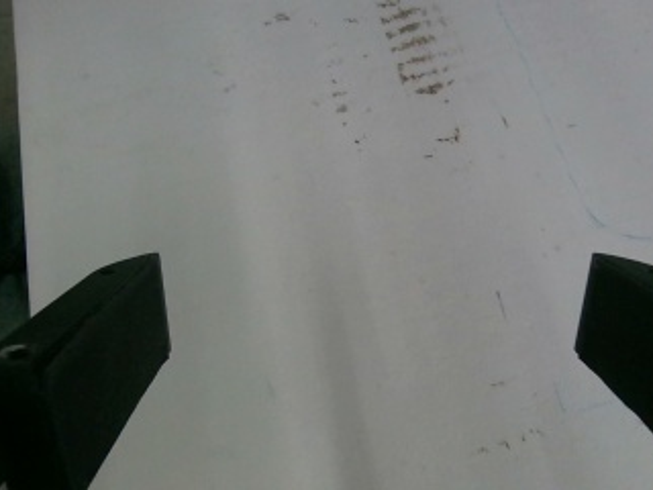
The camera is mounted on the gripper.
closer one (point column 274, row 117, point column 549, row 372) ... Point column 549, row 372
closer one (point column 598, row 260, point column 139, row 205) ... Point column 598, row 260
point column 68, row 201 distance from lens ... 244 mm
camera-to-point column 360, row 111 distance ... 258 mm
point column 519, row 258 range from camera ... 235 mm
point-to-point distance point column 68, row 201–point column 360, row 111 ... 171 mm
